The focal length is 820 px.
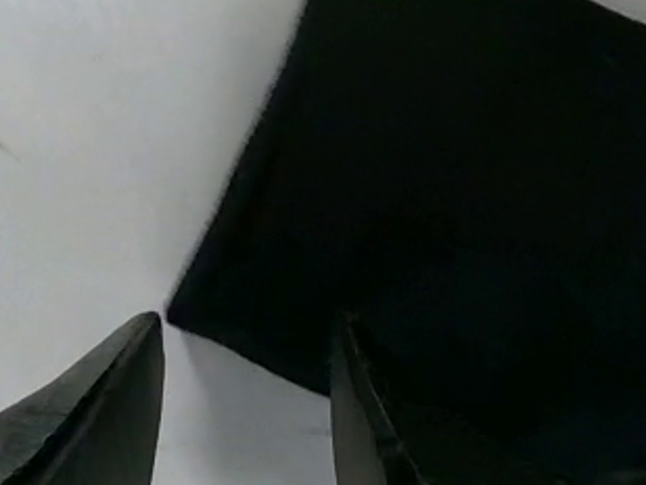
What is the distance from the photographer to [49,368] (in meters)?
0.167

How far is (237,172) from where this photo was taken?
14.9 cm

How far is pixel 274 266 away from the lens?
0.510 feet

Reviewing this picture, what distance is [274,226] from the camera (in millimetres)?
152

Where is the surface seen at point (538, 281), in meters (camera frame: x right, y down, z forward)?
(0.039, 0.007, 0.153)

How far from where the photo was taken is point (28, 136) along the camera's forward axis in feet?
0.479

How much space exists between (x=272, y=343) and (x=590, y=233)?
63 mm

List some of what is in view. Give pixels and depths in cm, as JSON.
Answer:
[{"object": "black sock", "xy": [571, 153], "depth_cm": 14.4}]

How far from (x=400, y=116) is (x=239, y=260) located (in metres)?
0.041

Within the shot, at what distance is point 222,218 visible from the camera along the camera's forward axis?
0.152 metres

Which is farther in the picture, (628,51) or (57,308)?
(57,308)

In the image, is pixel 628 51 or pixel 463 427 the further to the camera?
pixel 628 51

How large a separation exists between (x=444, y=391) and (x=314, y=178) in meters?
0.051

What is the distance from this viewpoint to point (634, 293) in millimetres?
154

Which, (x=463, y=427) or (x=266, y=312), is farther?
(x=266, y=312)

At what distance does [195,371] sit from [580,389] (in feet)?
0.249

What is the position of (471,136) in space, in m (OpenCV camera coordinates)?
(0.025, -0.018, 0.143)

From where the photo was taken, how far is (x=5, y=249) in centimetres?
15.5
